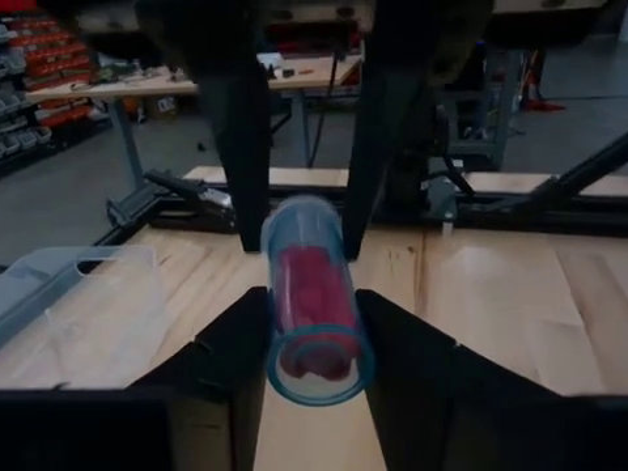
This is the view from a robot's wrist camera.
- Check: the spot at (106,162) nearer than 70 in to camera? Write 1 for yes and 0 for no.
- 0
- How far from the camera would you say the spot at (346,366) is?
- 3.5 in
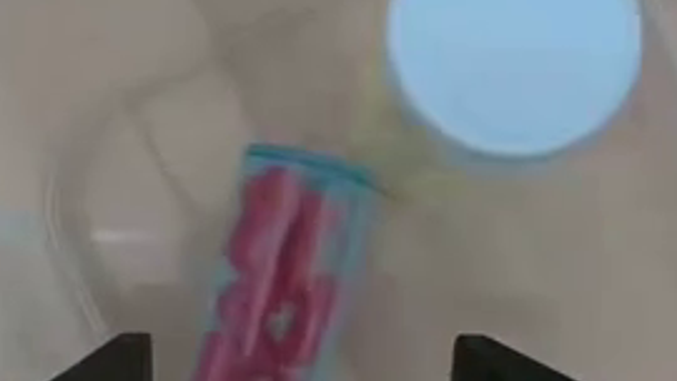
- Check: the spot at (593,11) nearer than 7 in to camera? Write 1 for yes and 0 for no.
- 1
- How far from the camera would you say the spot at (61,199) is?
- 5.7 in
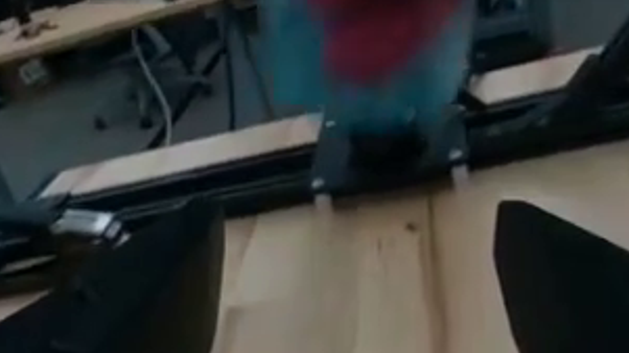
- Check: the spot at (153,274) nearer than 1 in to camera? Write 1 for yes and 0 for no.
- 0
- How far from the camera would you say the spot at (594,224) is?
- 16.8 in
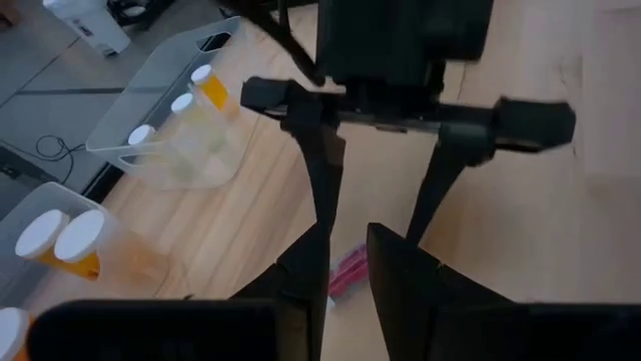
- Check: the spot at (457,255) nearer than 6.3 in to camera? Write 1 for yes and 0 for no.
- 0
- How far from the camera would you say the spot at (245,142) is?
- 14.7 in
